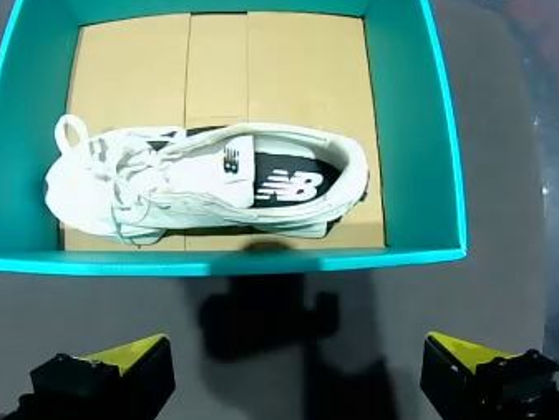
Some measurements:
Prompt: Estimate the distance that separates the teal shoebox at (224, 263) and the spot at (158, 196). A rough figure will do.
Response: approx 3 inches

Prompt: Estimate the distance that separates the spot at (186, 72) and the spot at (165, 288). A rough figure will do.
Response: approx 9 inches

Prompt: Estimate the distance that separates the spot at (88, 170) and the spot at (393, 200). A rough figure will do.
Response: approx 11 inches

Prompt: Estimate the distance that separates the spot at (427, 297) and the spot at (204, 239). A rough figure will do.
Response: approx 10 inches

